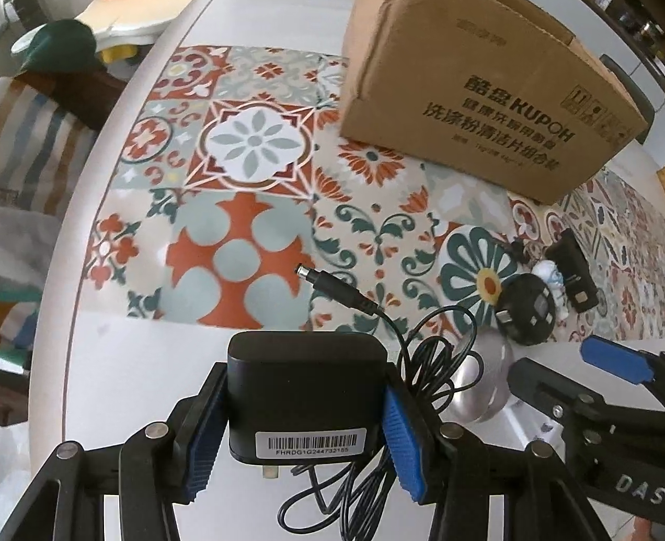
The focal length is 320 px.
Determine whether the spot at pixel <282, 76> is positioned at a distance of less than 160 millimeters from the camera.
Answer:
No
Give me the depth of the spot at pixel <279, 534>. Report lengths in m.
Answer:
Estimated at 0.139 meters.
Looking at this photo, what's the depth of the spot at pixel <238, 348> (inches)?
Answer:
Estimated at 3.9 inches.
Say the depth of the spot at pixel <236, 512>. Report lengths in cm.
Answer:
I'd estimate 13.9 centimeters.
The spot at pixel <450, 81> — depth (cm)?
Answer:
17.1 centimeters from the camera.
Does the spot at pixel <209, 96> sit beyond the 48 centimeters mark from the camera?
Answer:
No
